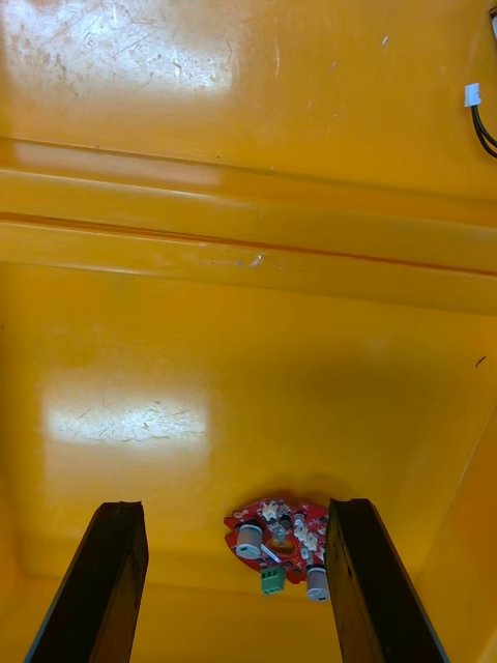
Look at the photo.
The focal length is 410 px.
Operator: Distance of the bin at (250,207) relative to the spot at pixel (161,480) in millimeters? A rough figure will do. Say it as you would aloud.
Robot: two hundred two millimetres
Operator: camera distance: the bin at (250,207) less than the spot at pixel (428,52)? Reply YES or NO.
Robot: YES
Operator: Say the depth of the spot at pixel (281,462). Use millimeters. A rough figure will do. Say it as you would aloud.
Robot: two hundred fifty-nine millimetres
